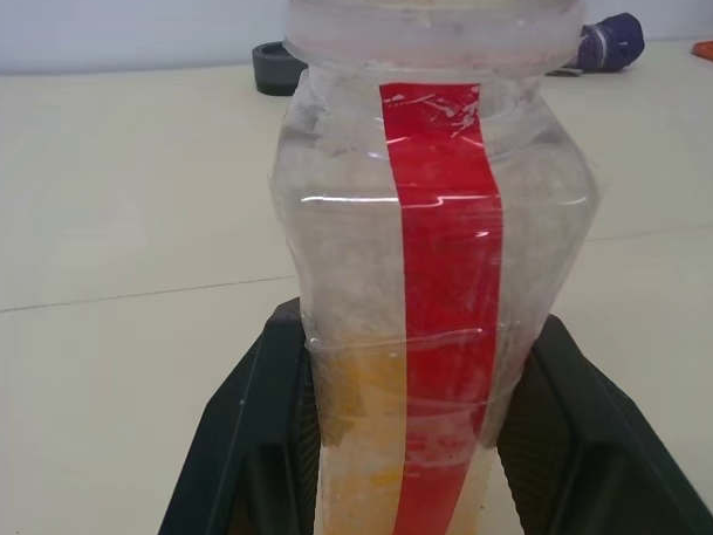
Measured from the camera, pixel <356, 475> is 7 centimetres away.
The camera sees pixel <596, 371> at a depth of 6 centimetres.
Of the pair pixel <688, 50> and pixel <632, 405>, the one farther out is pixel <688, 50>.
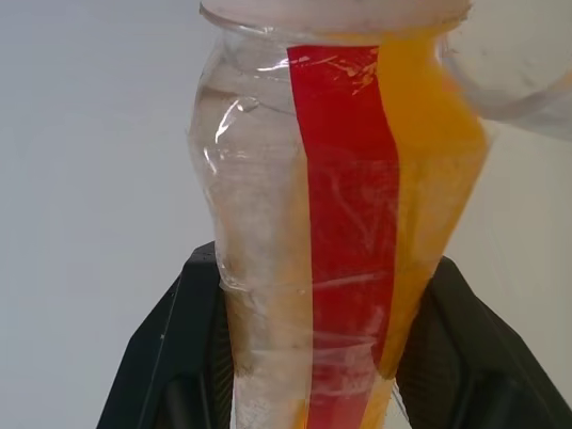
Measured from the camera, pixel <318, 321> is 7 centimetres away.
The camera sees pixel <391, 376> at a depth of 8 centimetres.
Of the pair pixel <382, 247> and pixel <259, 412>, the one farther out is pixel <259, 412>.
